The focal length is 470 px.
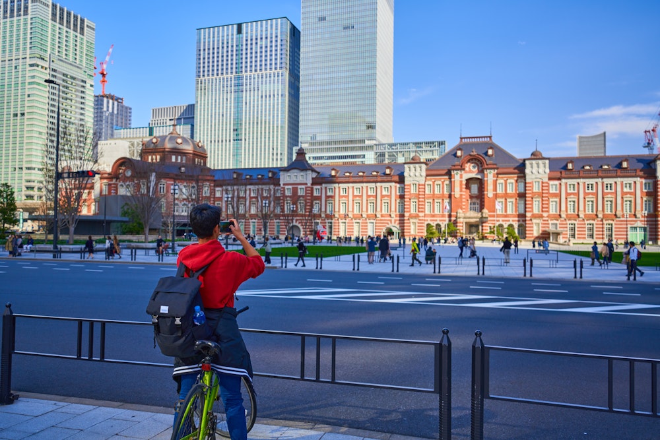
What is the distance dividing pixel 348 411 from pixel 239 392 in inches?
79.5

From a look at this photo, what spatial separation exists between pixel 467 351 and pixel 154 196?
4628cm

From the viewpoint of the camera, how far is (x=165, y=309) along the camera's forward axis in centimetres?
319

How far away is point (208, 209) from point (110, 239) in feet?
100

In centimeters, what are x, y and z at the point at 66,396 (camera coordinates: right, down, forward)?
(-314, 210, 563)

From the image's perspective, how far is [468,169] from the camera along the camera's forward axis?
74688mm

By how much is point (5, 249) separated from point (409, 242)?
51793mm

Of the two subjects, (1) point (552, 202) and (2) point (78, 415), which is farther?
(1) point (552, 202)

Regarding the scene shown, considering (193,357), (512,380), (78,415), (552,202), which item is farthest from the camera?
(552,202)

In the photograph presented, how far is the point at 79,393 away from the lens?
5.77m

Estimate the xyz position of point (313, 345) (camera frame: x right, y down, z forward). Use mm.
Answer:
(-254, 1903, 7148)

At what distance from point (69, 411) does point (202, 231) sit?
2838mm

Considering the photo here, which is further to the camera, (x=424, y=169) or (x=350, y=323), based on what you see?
(x=424, y=169)

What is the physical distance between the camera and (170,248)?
4216cm

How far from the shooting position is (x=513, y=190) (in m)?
73.1

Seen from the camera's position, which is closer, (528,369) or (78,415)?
(78,415)

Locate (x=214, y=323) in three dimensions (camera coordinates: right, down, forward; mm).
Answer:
(-856, 765, 3498)

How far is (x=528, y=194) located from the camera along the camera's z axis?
7150 centimetres

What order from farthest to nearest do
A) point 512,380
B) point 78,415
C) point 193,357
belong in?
point 512,380 > point 78,415 > point 193,357

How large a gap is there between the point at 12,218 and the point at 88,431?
50.1 metres

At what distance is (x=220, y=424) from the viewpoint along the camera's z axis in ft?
14.3

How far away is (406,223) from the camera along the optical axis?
255ft

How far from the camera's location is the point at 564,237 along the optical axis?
232 ft
